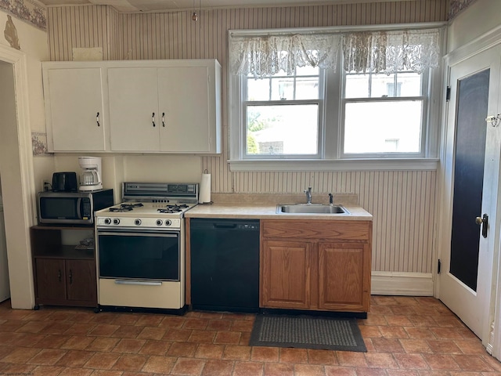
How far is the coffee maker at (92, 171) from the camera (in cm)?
300.2
